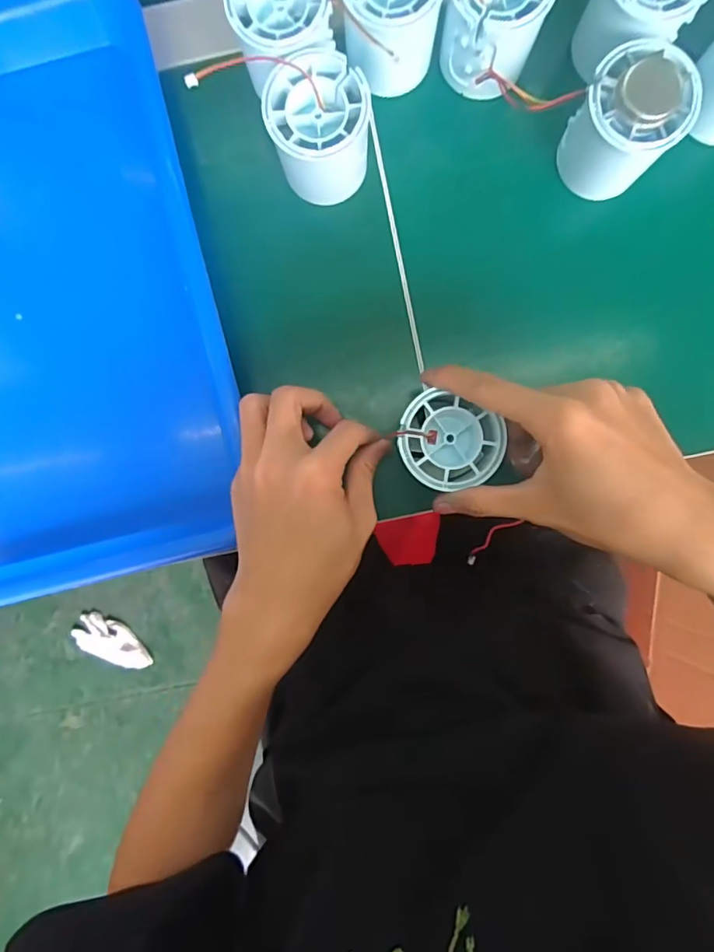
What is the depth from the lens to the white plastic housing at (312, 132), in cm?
28.7
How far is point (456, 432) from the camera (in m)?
0.260
